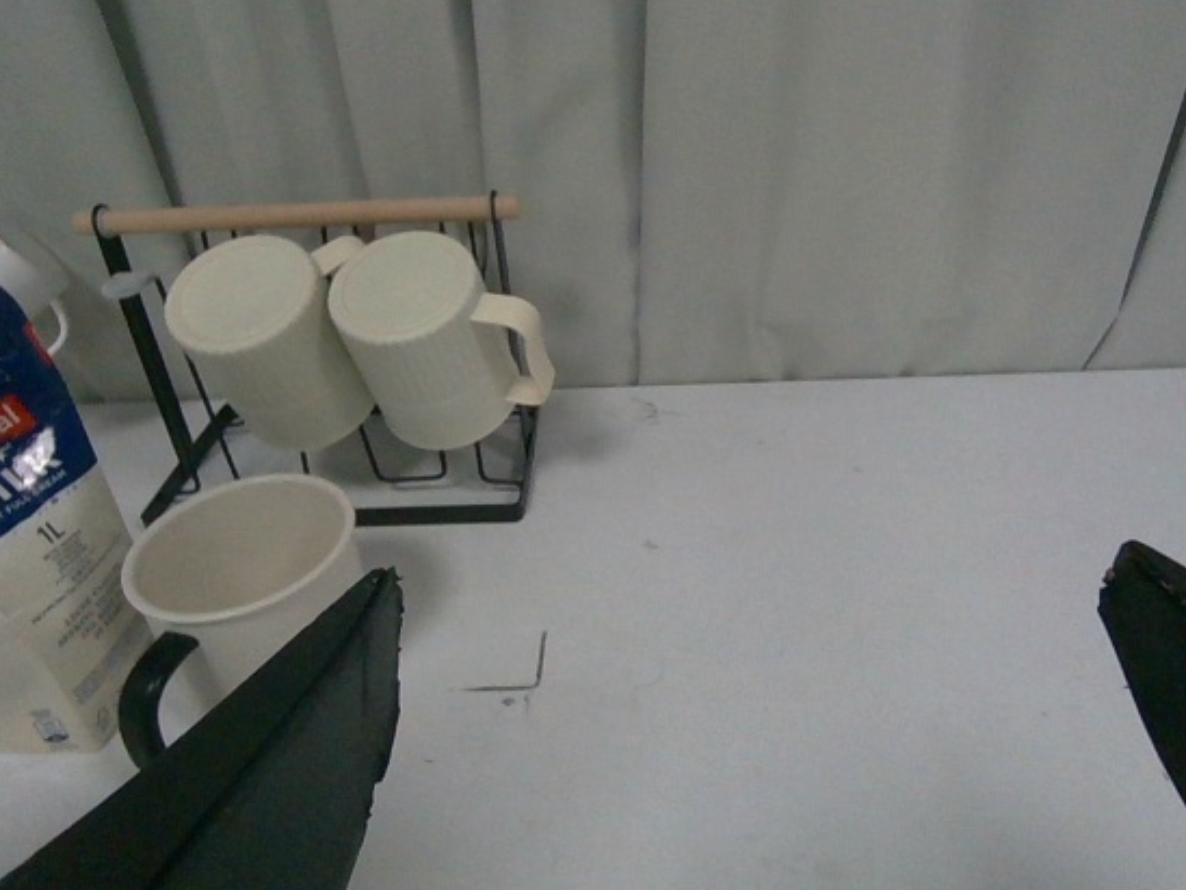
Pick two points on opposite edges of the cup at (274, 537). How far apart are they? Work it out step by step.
Actual size ≈ 9.3 cm
Opposite edges: (164, 631), (334, 487)
Size in pixels = sqrt((334 - 164)^2 + (631 - 487)^2) = 223 px
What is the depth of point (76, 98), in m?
0.491
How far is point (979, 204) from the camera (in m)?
0.551
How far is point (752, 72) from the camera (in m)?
0.491
